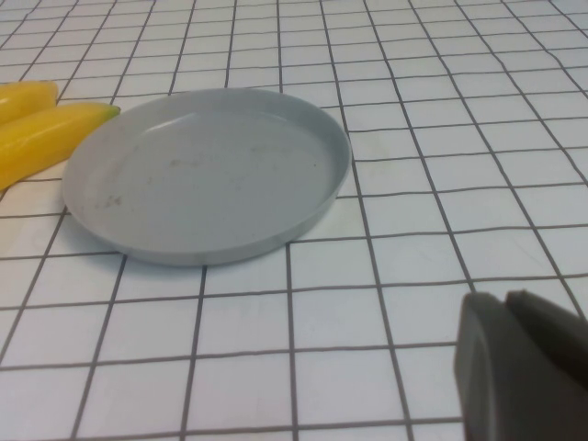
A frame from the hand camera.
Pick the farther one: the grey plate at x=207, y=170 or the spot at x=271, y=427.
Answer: the grey plate at x=207, y=170
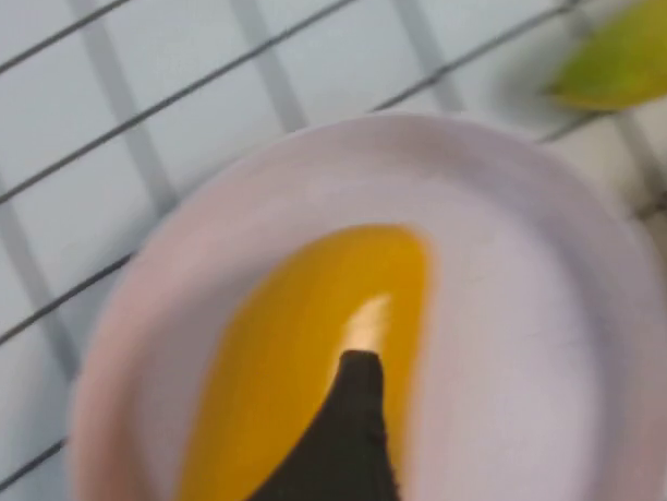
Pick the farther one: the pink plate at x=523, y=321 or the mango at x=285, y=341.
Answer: the pink plate
